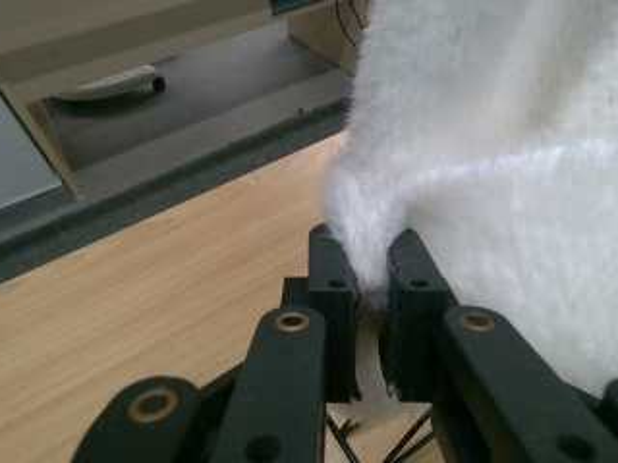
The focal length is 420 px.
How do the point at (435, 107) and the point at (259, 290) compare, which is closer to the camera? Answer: The point at (435, 107).
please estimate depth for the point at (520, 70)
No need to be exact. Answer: 4in.
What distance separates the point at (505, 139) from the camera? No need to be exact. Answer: 5in.
